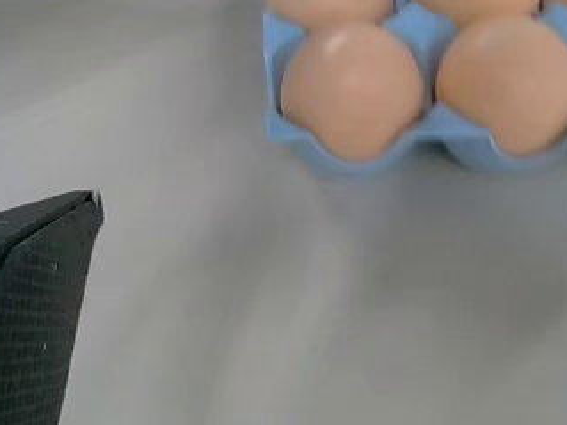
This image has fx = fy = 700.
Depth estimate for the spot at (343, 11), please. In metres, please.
0.224m

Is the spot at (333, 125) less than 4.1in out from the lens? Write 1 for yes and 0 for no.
0

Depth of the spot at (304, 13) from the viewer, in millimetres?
224mm

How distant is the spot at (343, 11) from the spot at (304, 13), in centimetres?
1.3cm

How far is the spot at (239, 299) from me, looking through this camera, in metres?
0.187m

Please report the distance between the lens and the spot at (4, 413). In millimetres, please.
73mm

